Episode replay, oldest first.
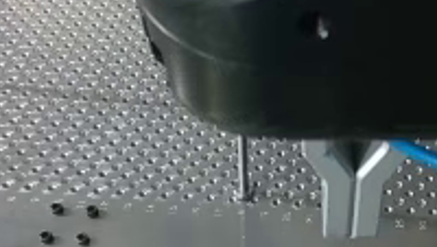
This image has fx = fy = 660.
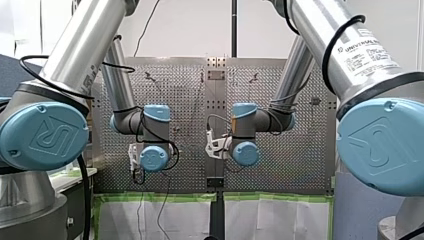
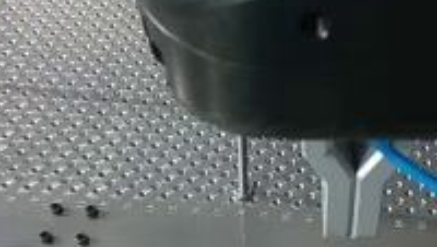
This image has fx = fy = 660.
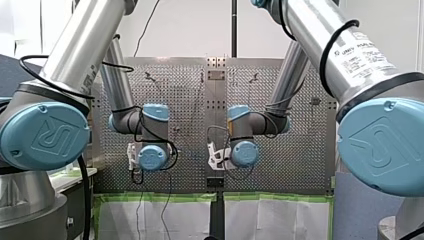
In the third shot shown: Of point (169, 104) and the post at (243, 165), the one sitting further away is point (169, 104).
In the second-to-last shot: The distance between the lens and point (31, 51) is 75.6 centimetres.
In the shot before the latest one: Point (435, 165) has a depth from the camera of 61.3 centimetres.
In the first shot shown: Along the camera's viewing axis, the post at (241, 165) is 57.0 centimetres out.
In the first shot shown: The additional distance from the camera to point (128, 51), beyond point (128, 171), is 13.0 centimetres.
